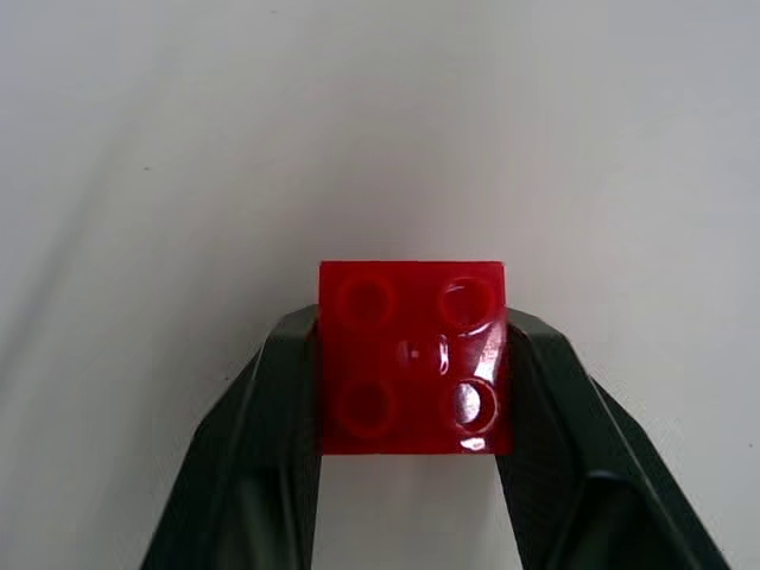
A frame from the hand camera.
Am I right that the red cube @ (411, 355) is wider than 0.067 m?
No
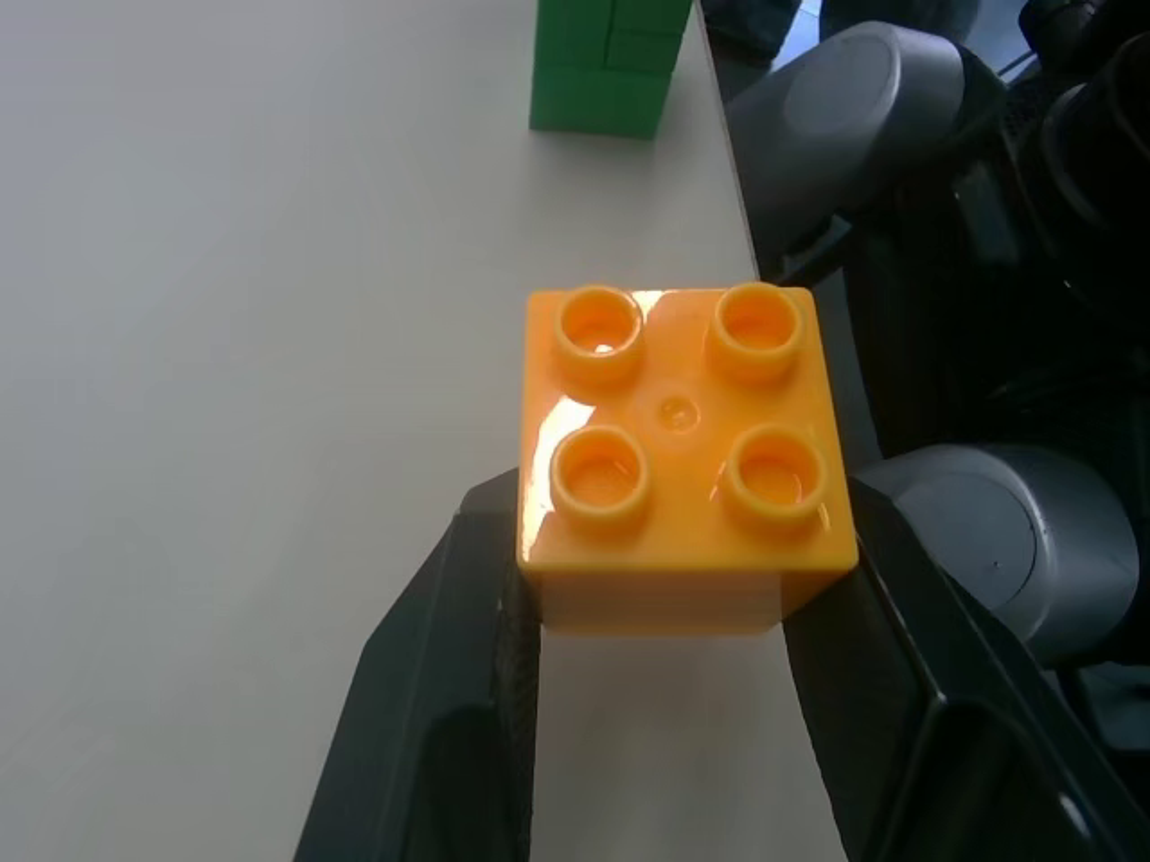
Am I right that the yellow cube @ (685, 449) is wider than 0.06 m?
No
